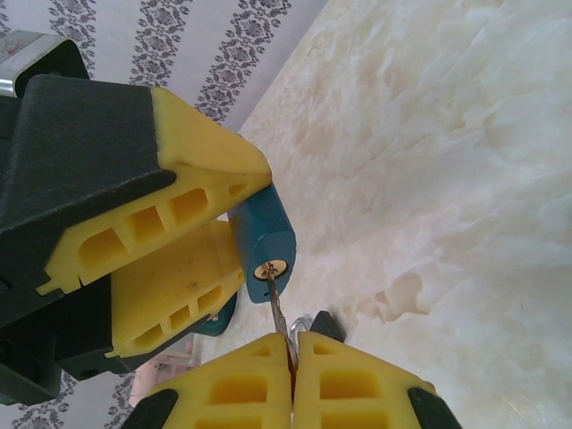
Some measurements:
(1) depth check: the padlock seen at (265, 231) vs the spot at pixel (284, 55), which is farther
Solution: the spot at pixel (284, 55)
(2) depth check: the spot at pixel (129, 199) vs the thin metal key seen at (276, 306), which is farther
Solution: the thin metal key seen at (276, 306)
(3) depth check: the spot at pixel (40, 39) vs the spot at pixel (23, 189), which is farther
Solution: the spot at pixel (40, 39)
